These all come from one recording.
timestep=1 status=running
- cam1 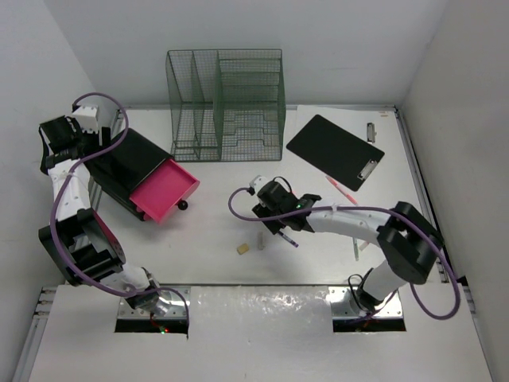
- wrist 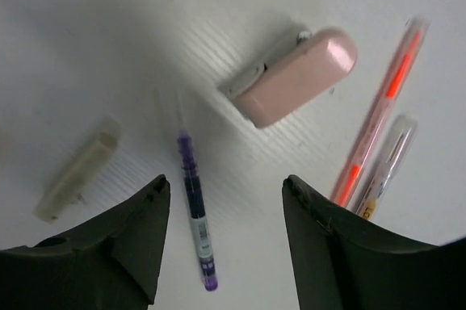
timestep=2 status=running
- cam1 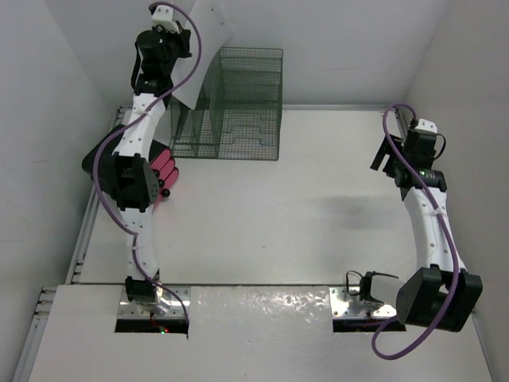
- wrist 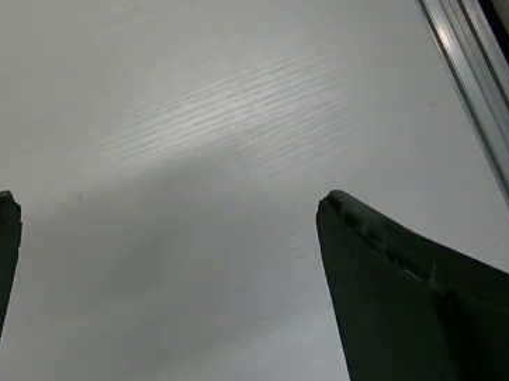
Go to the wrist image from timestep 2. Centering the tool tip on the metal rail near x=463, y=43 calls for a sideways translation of 7.4 inches to the right.
